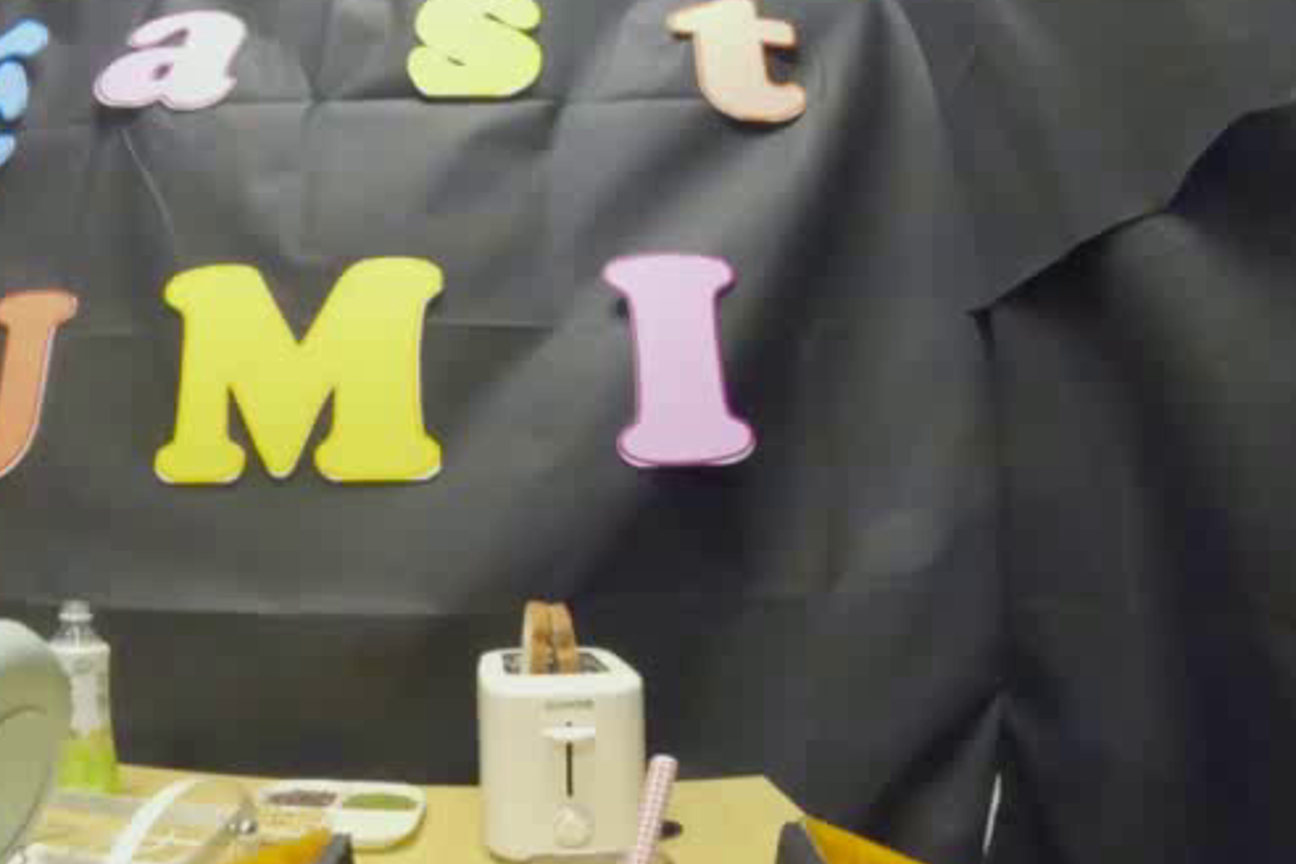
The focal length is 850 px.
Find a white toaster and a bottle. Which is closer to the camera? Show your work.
White toaster: pixel (559, 715), depth ≈ 58.7 cm
Bottle: pixel (90, 746), depth ≈ 64.7 cm
Depths: 58.7 < 64.7
Closer to the camera: white toaster
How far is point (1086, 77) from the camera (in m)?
0.708
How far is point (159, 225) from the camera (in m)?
0.951
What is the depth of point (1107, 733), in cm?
76.7
